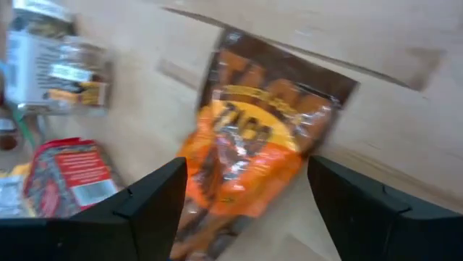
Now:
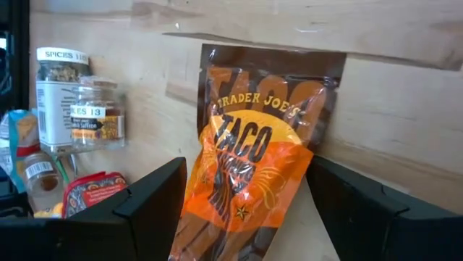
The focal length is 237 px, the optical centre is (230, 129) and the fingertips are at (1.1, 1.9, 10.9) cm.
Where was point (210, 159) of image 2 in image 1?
[204, 141]
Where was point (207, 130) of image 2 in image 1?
[206, 112]
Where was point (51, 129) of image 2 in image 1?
[24, 85]
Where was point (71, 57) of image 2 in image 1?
[54, 12]
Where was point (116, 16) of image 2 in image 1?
out of view
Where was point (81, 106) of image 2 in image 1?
[63, 66]
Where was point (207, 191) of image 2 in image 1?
[194, 168]
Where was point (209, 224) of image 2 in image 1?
[192, 200]
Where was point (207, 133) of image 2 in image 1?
[206, 115]
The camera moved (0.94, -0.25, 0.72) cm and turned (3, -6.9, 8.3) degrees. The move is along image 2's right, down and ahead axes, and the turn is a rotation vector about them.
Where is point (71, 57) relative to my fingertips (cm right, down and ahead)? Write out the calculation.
Match in image 1: (54, 12)
Lens distortion: small
Corrected for the turn = (54, 12) rotated by (-3, 6.9, -8.3) degrees = (85, 57)
Shift in x = 85 - 71 = 14 px
Pixels from centre = 85 - 230 = -145 px
Depth = (focal length * move right - pixels from centre * move ahead) / shift = (237 * 0.94 - (-145) * 0.72) / 14 = (222.78 - (-104.4)) / 14 = 327.18 / 14 = 23.4 cm
Right of the camera ~ -15.9 cm
Down from the camera ~ -7.1 cm
From the fingertips = (right, down, depth) - fingertips = (-15.9, -7.1, 23.4) - (1.1, 1.9, 10.9) = (-17.0, -9.0, 12.5) cm
Would the fingertips close on that exact spot? no
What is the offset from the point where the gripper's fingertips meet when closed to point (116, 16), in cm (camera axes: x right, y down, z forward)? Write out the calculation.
Match in image 1: out of view, so can't triangulate
Depth ~ 21.5 cm
Right of the camera ~ -10.5 cm
Down from the camera ~ -10.3 cm
From the fingertips = (right, down, depth) - fingertips = (-10.5, -10.3, 21.5) - (1.1, 1.9, 10.9) = (-11.6, -12.2, 10.6) cm
Would the fingertips close on that exact spot? no
